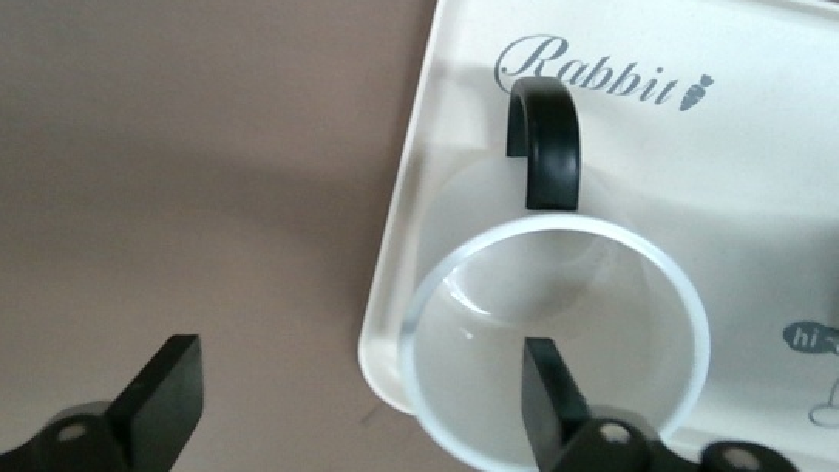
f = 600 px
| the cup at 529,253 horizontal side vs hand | Right. |
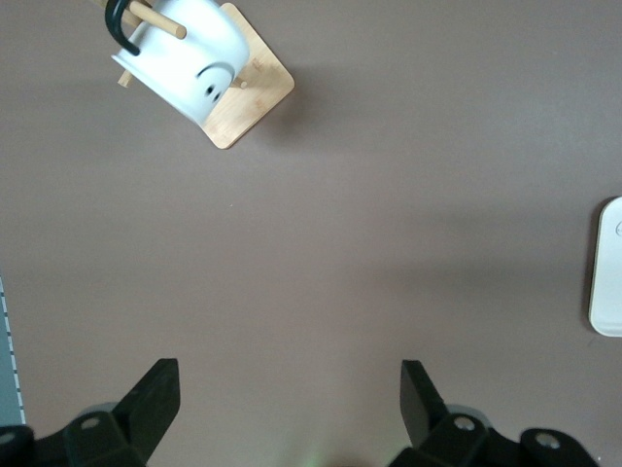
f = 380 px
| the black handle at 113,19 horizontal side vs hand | Left. |
